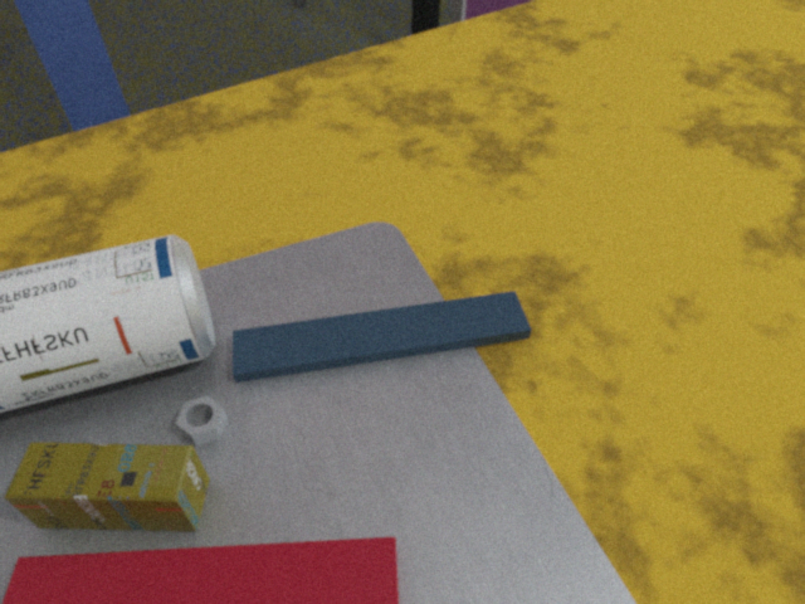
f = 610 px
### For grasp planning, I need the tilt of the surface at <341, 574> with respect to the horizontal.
0 deg

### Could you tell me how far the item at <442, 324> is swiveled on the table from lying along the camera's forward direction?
80 deg

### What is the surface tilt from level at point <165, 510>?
90 deg

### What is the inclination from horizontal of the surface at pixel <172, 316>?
58 deg

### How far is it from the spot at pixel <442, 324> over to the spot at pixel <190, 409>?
11.1 centimetres

